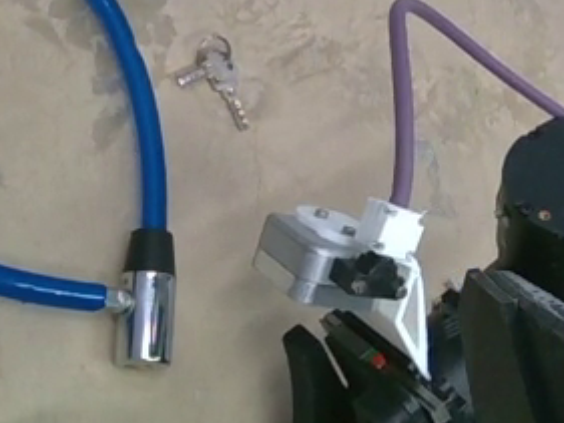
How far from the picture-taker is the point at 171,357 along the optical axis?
0.386 m

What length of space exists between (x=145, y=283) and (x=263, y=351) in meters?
0.088

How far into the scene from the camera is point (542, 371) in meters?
0.111

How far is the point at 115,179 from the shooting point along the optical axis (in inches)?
16.19

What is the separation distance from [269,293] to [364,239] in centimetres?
14.3

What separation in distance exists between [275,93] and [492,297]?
0.377 metres

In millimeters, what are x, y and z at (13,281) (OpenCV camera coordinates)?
(-109, 28, 349)

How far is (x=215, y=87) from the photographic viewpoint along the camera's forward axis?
0.467 metres

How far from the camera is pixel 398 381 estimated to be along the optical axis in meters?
0.339

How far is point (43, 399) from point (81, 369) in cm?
2.1

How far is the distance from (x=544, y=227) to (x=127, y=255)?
0.598ft

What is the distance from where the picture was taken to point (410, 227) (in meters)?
0.318

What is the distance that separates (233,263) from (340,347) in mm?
106

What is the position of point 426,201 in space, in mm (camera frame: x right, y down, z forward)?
(92, -7, 561)

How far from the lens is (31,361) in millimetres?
363

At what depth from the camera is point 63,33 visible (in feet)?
1.350

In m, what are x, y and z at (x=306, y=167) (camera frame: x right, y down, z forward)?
(0.013, -0.026, 0.500)

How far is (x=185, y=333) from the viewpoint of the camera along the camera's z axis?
0.417 meters
